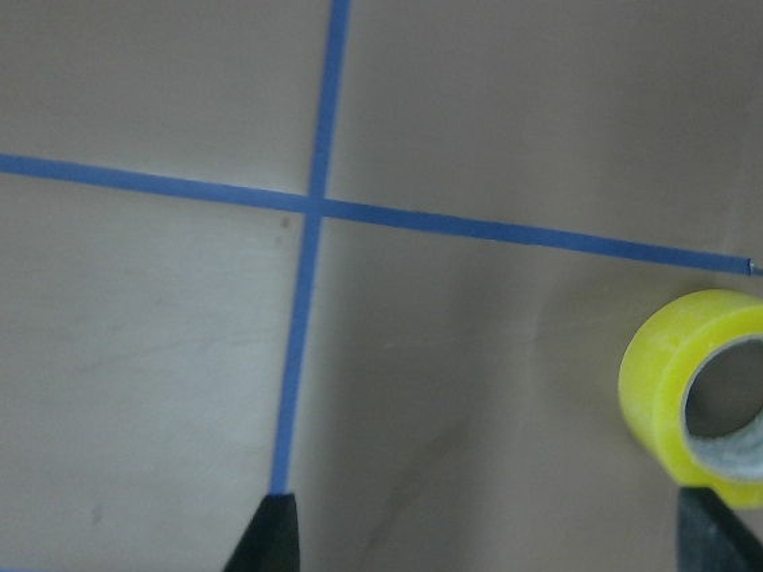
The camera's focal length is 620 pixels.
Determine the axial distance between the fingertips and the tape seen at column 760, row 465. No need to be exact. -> 19 cm.
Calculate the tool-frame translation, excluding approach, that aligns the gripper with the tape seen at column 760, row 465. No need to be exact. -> Move 17 cm right and 7 cm down.
